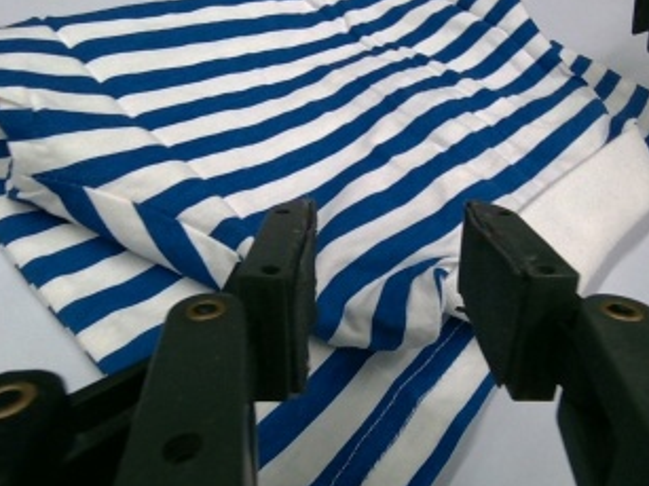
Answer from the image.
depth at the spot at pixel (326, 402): 121 millimeters
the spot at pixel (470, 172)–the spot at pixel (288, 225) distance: 100 millimeters
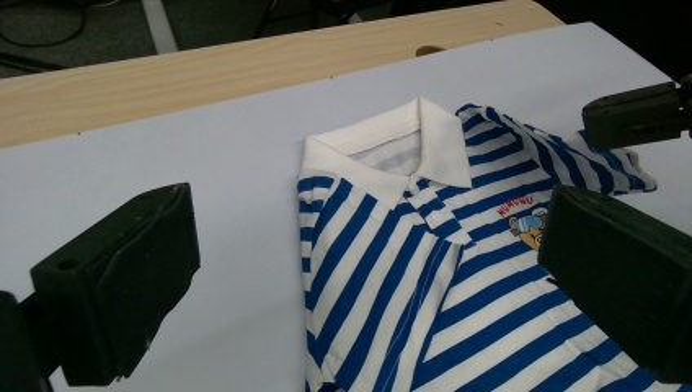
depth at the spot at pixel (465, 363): 199 millimeters
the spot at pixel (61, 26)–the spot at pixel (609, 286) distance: 1643 millimeters
